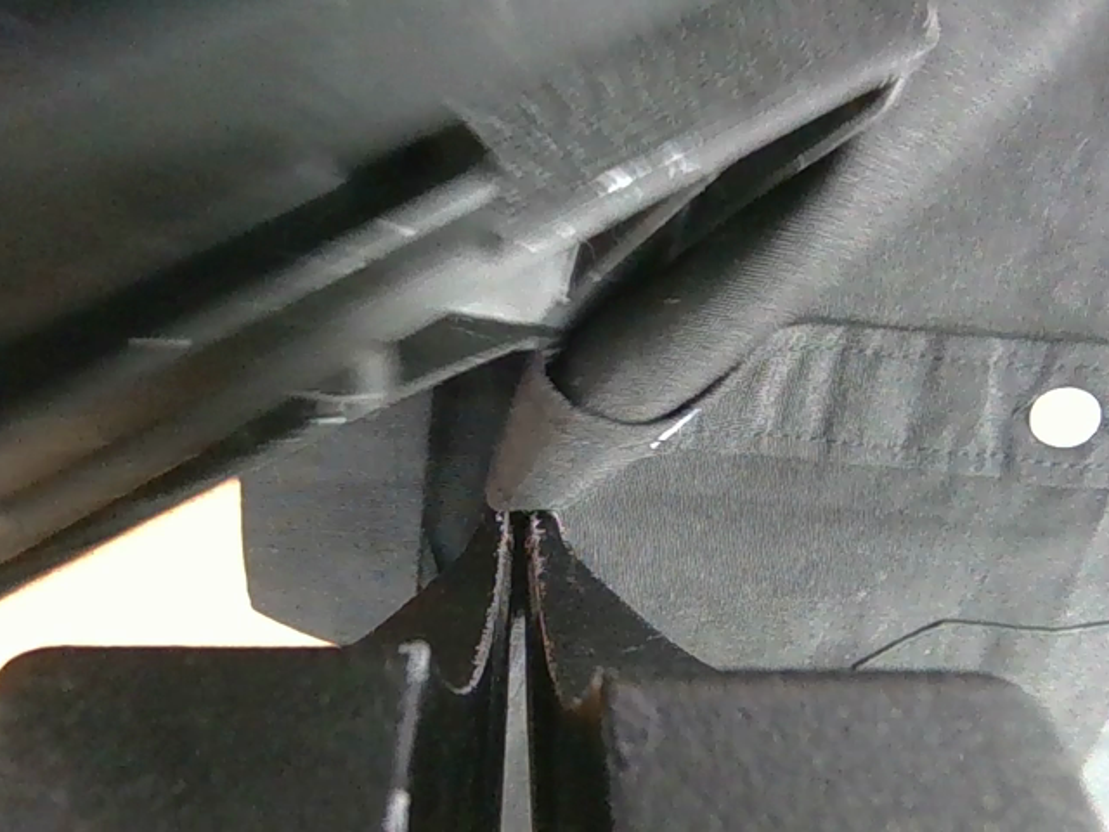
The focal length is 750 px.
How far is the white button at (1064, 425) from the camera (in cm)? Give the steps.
Physical size: about 1.4 cm
Edge pixels: (1064, 387), (1064, 448)
Apparent size = 448 - 387 = 61 px
Distance from the camera = focal length * physical size / apparent size = 750 * 1.4 / 61 = 17.2 cm
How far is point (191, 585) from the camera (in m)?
0.167
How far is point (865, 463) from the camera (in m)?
0.169
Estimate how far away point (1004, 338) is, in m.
0.163
